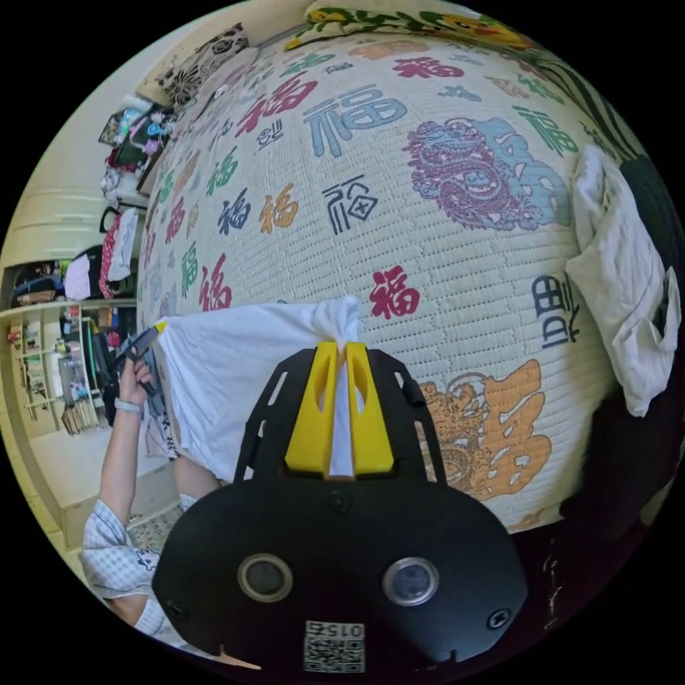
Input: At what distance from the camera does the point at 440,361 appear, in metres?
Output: Estimated at 0.158m.
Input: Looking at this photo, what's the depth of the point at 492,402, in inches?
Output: The depth is 5.6in.
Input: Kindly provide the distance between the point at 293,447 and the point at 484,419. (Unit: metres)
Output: Around 0.167m, point to point.
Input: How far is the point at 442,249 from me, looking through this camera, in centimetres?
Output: Close to 14.5cm.
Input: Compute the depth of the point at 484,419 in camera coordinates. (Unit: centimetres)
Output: It's roughly 14.6cm from the lens.
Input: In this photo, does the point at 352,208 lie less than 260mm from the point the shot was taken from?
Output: yes
